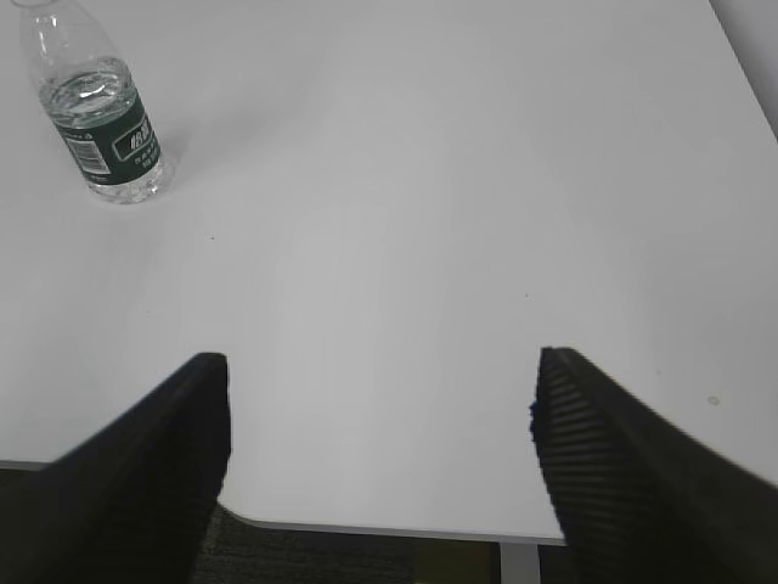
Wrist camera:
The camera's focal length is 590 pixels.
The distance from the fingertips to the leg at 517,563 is 30.5 cm.
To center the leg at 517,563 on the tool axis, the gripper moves 8.3 cm right and 24.5 cm down.
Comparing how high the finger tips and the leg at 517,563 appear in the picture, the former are higher.
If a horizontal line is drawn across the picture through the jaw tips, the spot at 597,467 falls below it.
